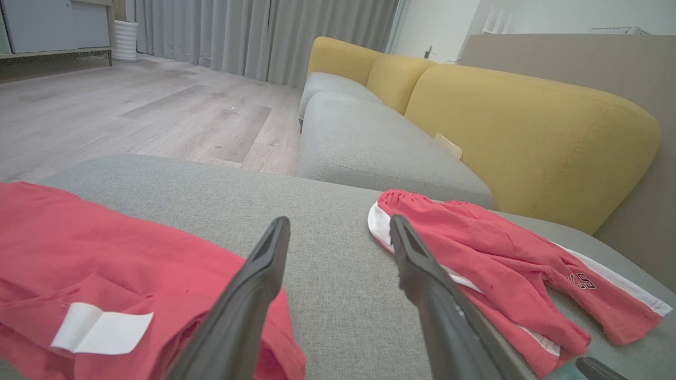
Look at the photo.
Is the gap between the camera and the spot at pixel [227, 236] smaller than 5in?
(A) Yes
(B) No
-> B
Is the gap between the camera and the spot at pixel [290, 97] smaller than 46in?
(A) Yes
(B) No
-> B
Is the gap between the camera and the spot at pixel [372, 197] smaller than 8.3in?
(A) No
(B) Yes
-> A
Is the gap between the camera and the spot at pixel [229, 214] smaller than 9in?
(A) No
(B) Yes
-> A
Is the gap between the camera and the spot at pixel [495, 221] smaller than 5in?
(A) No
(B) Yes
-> A
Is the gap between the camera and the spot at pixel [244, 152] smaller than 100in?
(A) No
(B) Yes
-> B
